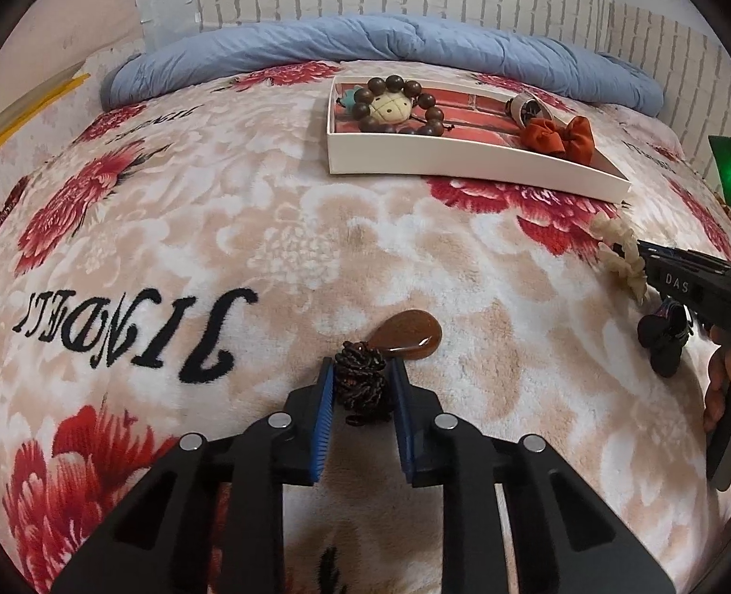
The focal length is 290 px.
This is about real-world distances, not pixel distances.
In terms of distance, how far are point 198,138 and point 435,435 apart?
387mm

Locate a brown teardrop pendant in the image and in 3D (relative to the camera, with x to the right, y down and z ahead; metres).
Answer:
[406,337], at (0.018, 0.018, 0.131)

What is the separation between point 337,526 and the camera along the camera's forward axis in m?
0.084

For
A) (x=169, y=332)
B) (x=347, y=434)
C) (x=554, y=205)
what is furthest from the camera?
(x=554, y=205)

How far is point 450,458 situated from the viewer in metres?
0.064

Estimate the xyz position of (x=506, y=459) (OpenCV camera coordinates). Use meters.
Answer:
(0.039, 0.045, 0.065)

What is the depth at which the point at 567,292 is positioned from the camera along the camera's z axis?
0.155 metres

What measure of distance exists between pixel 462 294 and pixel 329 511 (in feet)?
0.406

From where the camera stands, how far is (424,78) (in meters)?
0.463

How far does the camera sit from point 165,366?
0.120 metres

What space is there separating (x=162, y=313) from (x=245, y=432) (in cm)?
10.9

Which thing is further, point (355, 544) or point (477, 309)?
point (477, 309)

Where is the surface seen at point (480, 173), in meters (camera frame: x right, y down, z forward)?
(0.095, -0.102, 0.215)

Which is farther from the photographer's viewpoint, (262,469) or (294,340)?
(294,340)

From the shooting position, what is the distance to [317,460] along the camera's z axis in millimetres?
69

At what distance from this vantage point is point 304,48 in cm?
54.0

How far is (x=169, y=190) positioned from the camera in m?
0.212

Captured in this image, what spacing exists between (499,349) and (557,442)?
57mm
